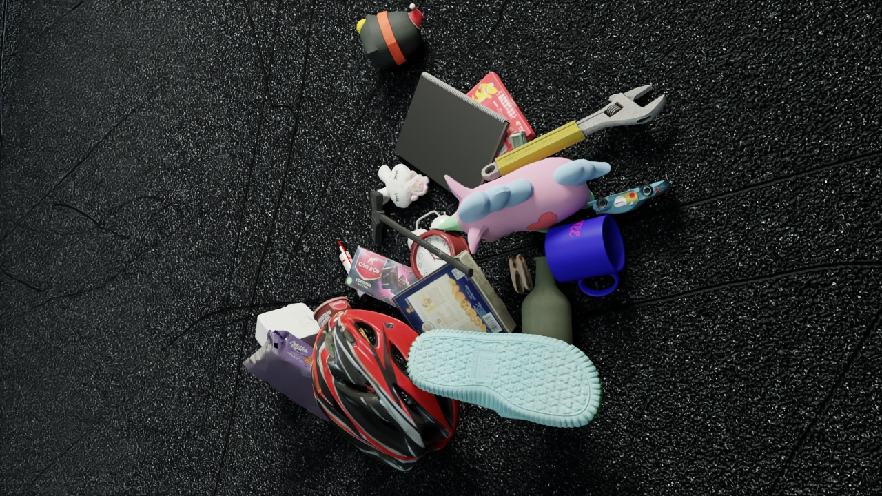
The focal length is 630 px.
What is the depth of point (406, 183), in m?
1.087
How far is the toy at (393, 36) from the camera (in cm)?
110.5
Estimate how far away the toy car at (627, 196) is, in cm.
85.3
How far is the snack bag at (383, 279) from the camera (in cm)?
111.4
